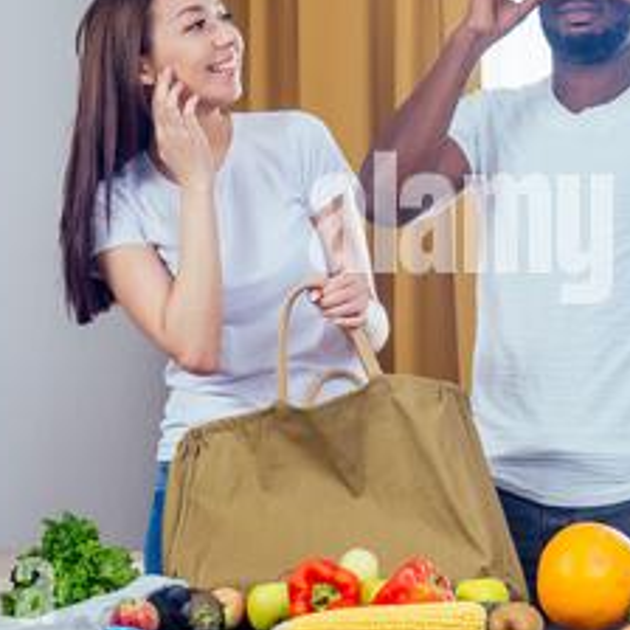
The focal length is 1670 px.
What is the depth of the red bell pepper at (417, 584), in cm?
134.0
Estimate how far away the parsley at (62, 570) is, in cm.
148.8
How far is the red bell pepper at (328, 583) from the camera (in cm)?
138.3
